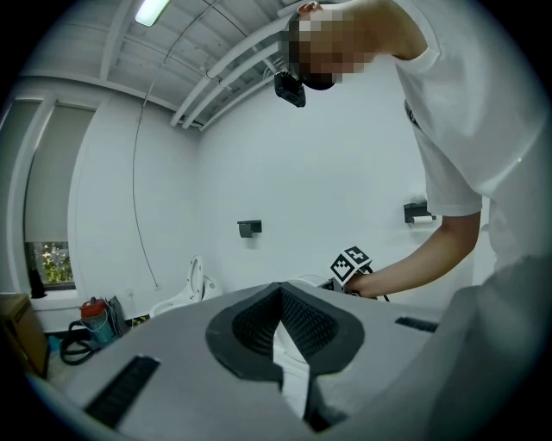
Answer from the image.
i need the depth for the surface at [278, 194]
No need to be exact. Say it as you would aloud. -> thirty-eight inches
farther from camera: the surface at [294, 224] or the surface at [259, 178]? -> the surface at [259, 178]
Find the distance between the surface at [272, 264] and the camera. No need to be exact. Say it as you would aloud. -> thirty-nine inches
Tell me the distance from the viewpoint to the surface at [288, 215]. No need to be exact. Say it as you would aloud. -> thirty-six inches
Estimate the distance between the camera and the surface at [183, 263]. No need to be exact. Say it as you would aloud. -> fifty-seven inches
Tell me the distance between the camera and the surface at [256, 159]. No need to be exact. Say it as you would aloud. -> forty-three inches
